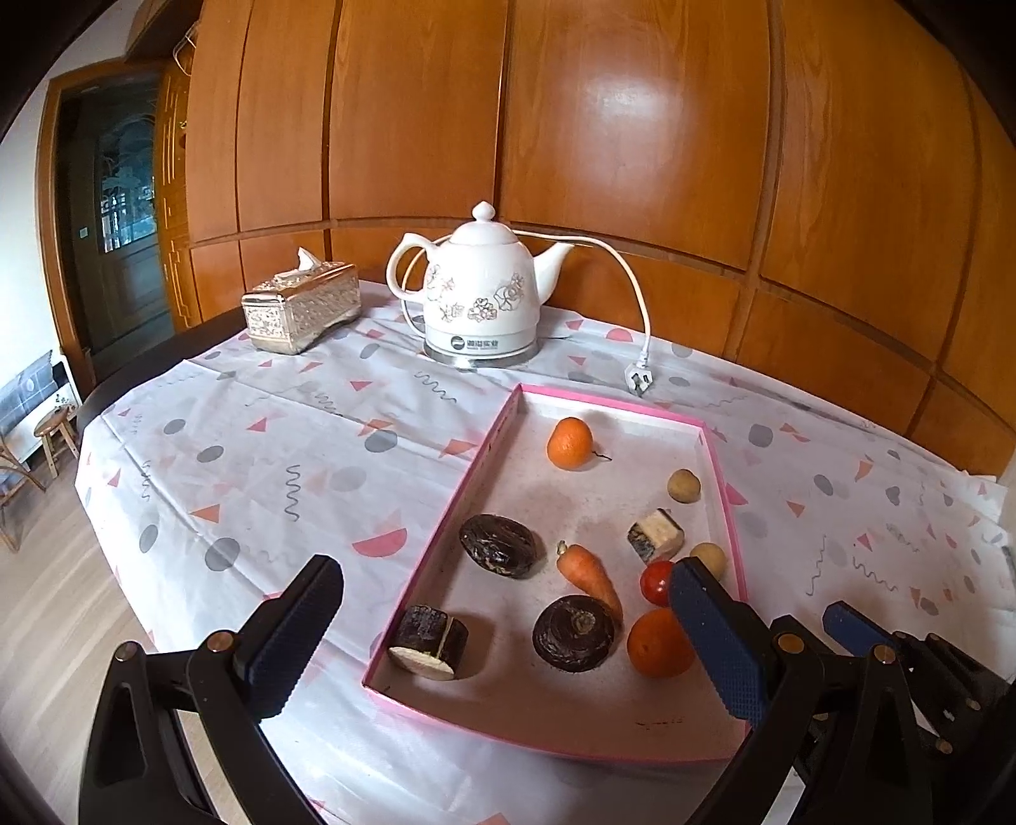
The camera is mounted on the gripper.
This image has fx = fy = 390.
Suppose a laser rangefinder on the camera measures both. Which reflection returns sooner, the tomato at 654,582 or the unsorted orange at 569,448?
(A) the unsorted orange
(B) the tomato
B
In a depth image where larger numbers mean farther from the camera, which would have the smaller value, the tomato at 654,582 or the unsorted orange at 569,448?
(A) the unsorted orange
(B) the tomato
B
